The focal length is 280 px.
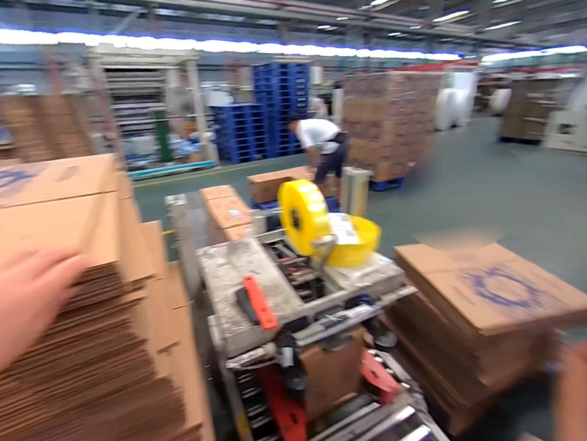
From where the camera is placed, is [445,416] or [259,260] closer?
[259,260]

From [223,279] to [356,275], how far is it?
50.0 centimetres

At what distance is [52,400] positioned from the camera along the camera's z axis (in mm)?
366

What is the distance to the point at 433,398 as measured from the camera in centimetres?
138.7

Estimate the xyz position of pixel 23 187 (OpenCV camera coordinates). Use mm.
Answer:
(-528, -65, 541)

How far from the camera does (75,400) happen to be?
0.386 m

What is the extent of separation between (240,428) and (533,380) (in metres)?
1.211

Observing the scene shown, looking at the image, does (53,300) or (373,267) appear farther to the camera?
(373,267)

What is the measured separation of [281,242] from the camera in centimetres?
136.3

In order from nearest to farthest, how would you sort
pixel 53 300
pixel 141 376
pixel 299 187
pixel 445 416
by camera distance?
pixel 53 300 < pixel 141 376 < pixel 299 187 < pixel 445 416

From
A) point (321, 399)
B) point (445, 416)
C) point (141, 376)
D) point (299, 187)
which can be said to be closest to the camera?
point (141, 376)

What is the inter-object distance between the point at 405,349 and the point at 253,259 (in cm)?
103.7

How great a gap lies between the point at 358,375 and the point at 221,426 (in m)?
0.716

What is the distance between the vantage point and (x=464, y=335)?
3.833ft

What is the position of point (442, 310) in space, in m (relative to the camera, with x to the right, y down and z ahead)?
(0.676, 0.406, 1.253)

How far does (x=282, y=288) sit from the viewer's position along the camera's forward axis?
100.3cm

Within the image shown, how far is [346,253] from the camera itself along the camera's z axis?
1.230 metres

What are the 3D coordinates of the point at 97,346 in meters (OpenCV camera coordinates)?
(-0.260, 0.167, 0.368)

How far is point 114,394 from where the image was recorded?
1.377 feet

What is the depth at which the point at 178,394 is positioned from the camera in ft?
1.636

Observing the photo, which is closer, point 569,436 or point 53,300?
point 53,300

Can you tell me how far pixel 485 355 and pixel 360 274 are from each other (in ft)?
2.230

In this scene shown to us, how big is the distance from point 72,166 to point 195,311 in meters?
0.626
